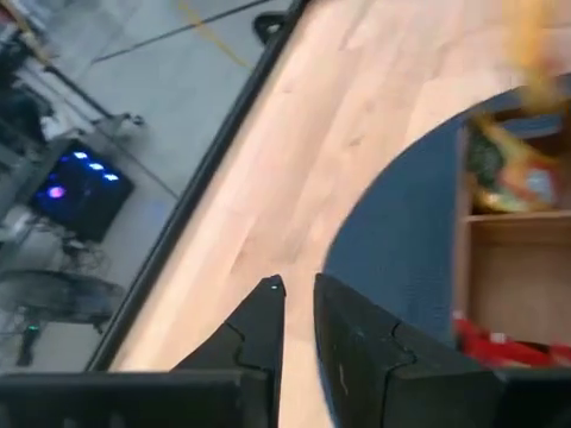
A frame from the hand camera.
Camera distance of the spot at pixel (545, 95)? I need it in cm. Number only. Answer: 26.2
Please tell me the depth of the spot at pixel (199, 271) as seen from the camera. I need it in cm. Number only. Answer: 44.8
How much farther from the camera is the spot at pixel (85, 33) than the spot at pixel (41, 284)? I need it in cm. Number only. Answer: 291.7
